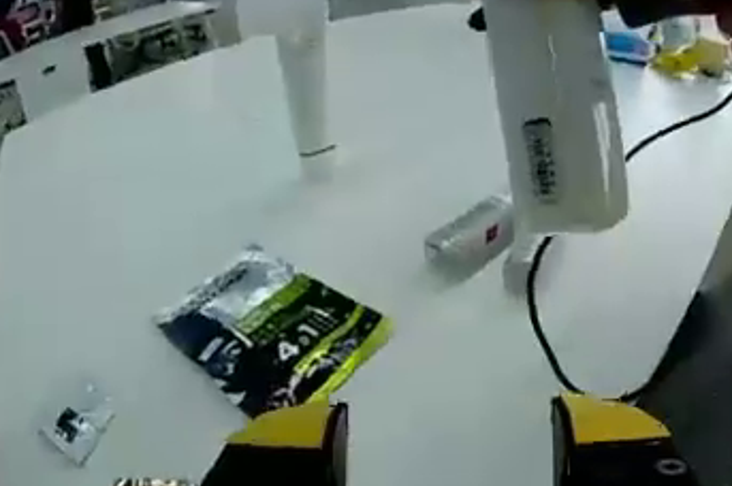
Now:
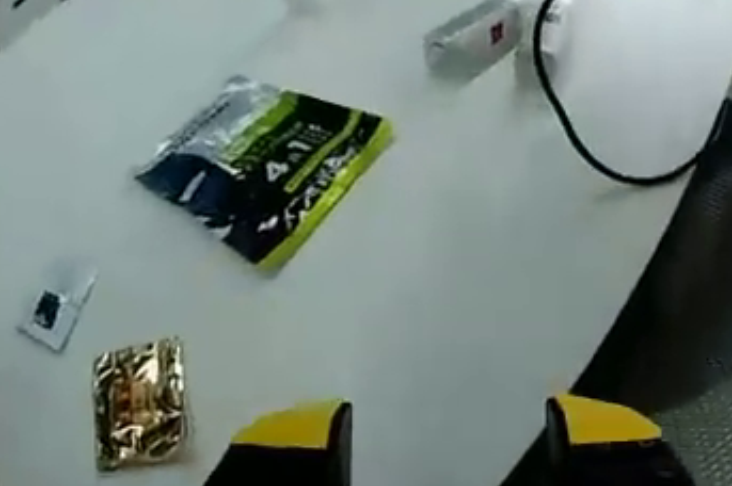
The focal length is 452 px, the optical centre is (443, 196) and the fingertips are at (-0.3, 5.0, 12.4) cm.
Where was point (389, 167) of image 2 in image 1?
[387, 359]
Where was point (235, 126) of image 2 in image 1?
[252, 298]
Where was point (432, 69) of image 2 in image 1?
[430, 263]
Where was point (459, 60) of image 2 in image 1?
[454, 263]
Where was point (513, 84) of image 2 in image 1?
[501, 287]
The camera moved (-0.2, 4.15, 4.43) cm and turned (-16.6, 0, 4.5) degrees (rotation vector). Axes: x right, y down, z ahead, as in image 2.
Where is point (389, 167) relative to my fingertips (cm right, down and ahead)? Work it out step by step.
In image 1: (387, 359)
Lens distortion: too large to triangulate
Depth by eye ≈ 25.2 cm
Right of the camera = (x − centre x) × depth / focal length = (389 − 443) × 25.2 / 452 = -3.0 cm
Down from the camera = (y − centre y) × depth / focal length = (167 − 196) × 25.2 / 452 = -1.6 cm
From the fingertips = (right, down, depth) − fingertips = (-3.0, -1.6, 25.2) − (-0.3, 5.0, 12.4) = (-2.7, -6.6, 12.8) cm
Would closing now pinch that exact spot? no
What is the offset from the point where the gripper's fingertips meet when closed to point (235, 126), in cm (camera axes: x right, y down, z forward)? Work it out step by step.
In image 1: (252, 298)
Lens distortion: too large to triangulate
Depth by eye ≈ 28.2 cm
Right of the camera ≈ -14.1 cm
Down from the camera ≈ -4.7 cm
From the fingertips = (right, down, depth) − fingertips = (-14.1, -4.7, 28.2) − (-0.3, 5.0, 12.4) = (-13.8, -9.7, 15.8) cm
Would closing now pinch that exact spot? no
